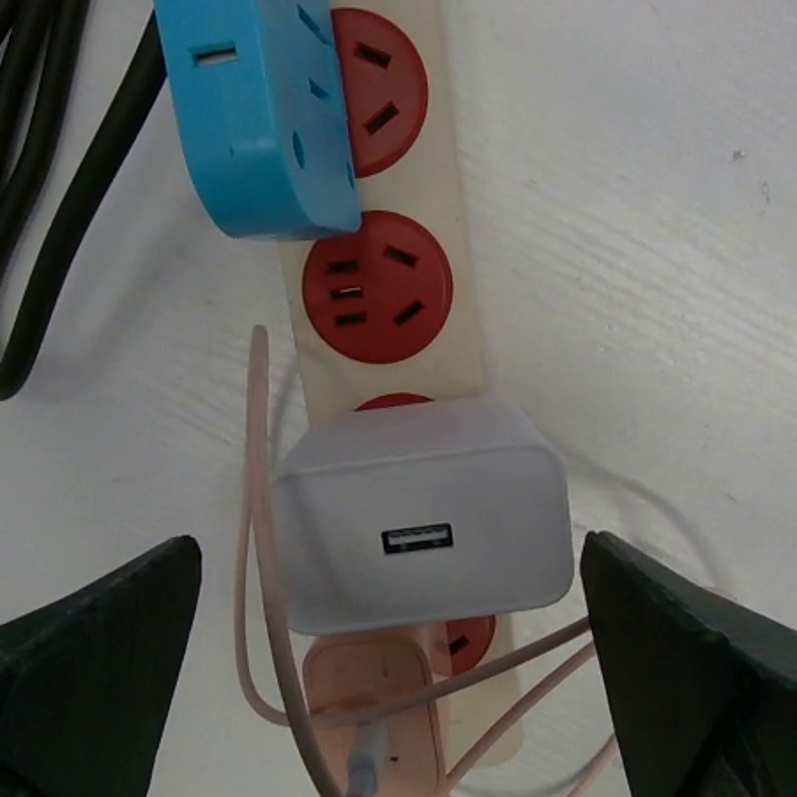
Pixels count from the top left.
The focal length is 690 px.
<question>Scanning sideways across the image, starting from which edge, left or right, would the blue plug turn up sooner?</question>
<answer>left</answer>
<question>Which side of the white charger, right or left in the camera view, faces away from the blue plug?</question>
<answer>right</answer>
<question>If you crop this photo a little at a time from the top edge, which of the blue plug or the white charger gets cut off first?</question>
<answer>the blue plug</answer>
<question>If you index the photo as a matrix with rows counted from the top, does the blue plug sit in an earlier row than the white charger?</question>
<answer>yes</answer>
